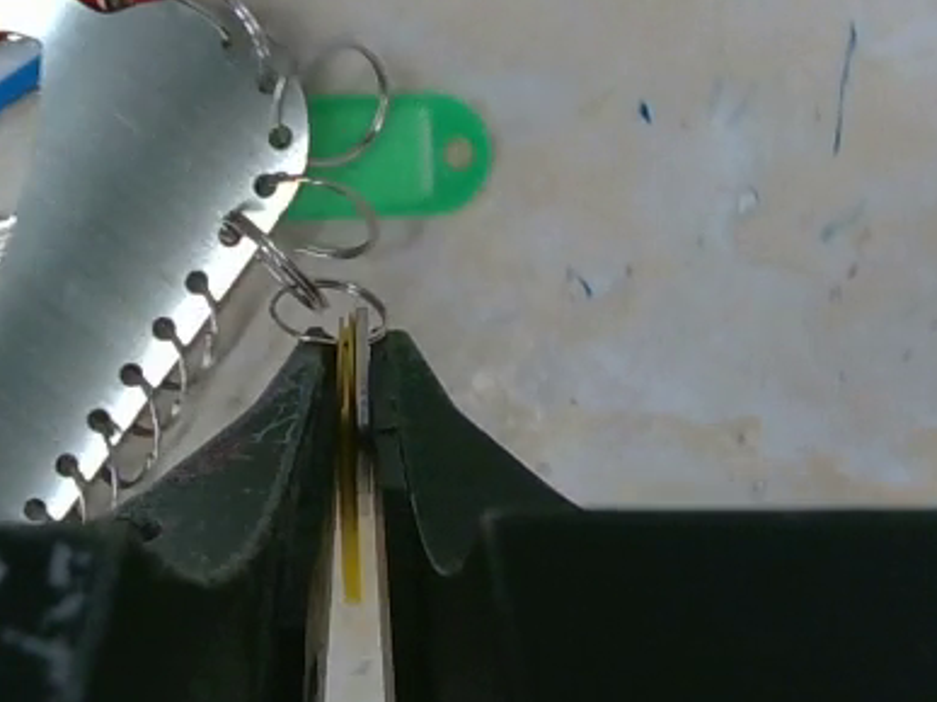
What side-to-side motion aligns the claw with the green-capped key at x=424, y=163 in centimetres?
1.1 cm right
What is the forward (approach-axis) distance from the jaw tips to the green-capped key at x=424, y=163 in centimetres?
3.9 cm
